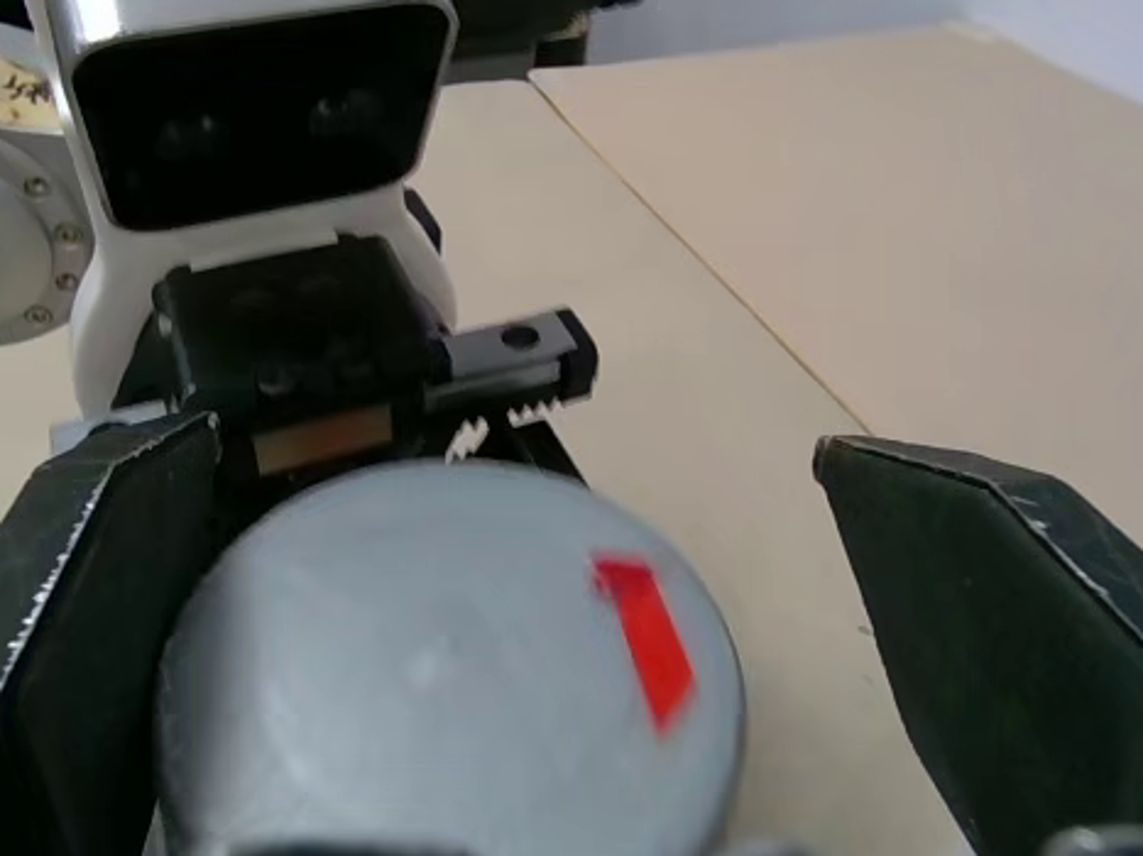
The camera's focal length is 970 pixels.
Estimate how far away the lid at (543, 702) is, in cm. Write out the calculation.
Actual size ≈ 4.6 cm
Endpoints: (173, 641), (743, 736)
Apparent size = √((743 - 173)² + (736 - 641)²) = 578 px
Distance from the camera = focal length × actual size / apparent size = 970 × 4.6 / 578 = 7.7 cm
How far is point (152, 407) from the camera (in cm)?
13.9
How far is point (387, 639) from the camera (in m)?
0.076
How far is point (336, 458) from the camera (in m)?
0.134
